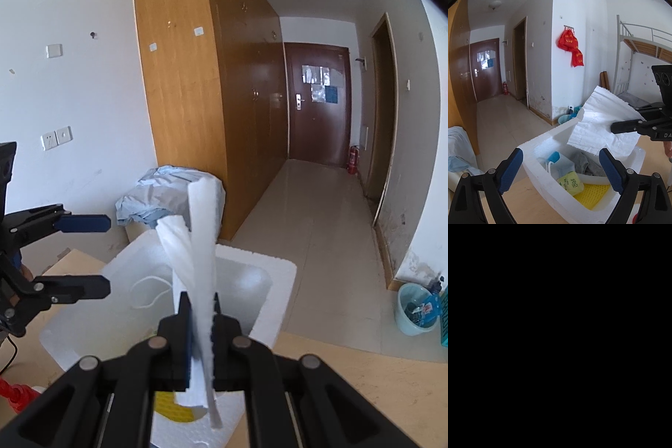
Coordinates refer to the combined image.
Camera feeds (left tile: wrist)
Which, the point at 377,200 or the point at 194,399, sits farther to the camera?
the point at 377,200

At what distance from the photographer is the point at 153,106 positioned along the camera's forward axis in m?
1.42

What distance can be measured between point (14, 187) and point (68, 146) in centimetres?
38.2

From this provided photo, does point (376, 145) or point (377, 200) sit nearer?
point (376, 145)

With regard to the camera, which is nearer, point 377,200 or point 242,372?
point 242,372

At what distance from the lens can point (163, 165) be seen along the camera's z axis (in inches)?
65.39

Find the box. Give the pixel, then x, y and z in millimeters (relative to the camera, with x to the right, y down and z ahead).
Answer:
(275, 284), at (44, 50, 180)

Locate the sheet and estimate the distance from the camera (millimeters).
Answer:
(203, 270), 100 millimeters

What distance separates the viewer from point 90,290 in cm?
12.6

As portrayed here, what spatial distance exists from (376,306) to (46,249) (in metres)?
1.99

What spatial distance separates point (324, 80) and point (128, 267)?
3.76 metres

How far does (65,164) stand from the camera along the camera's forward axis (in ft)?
3.19

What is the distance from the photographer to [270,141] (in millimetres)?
2414

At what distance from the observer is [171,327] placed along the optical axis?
0.09 m

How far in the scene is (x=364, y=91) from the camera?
7.480 ft

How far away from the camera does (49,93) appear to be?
750 mm

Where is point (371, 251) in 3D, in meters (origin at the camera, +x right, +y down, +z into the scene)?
(1.234, 0.199, 1.569)

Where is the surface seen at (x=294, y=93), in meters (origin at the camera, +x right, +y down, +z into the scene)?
(1.162, -2.058, 3.023)

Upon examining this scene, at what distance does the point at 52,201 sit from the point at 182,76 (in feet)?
3.58
